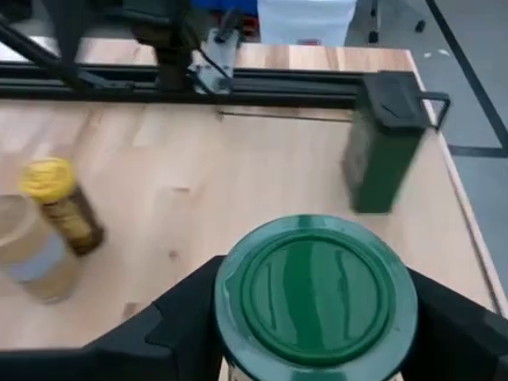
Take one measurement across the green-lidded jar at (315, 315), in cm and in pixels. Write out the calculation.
Physical size ≈ 4.1 cm
Endpoints: (214, 315), (417, 315)
Apparent size = 417 − 214 = 203 px
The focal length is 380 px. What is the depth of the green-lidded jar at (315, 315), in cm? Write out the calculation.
Distance = focal length × physical size ÷ apparent size = 380 × 4.1 ÷ 203 = 7.7 cm
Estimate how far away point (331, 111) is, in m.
0.583
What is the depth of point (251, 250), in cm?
8.7
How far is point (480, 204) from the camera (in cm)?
155.8
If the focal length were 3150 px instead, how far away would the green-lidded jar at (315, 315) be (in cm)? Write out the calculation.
Distance = focal length × physical size ÷ apparent size = 3150 × 4.1 ÷ 203 = 63.6 cm
